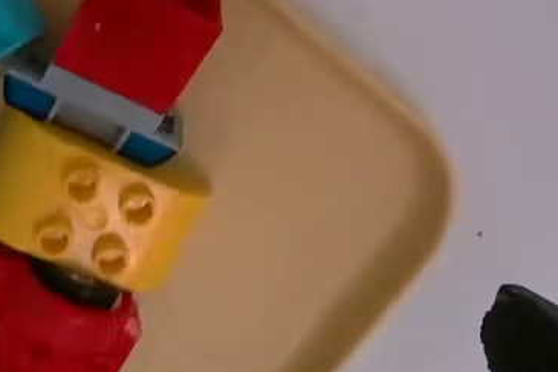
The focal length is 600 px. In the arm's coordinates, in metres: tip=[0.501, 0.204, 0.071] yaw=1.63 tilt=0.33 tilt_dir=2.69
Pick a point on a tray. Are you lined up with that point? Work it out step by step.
Tray: at (301, 349)
Going straight down, the gripper lands at: (152, 187)
Error right in the picture ≈ 0.053 m
Error up in the picture ≈ -0.070 m
Picture right, in the arm's axes = (cos(yaw), sin(yaw)) = (cos(1.63), sin(1.63)) = (-0.059, 0.998)
Picture up, in the arm's axes = (-sin(yaw), cos(yaw)) = (-0.998, -0.059)
Move = error right · picture right + error up · picture up = 0.053 · (-0.059, 0.998) + (-0.070) · (-0.998, -0.059) = (0.067, 0.057) m
Goal = tip + move = (0.501, 0.204) + (0.067, 0.057) = (0.568, 0.261) m
Length of the move = √(0.067² + 0.057²) = 0.088 m
Lined up (within 0.02 m)? 0.088 ≥ 0.02, so no
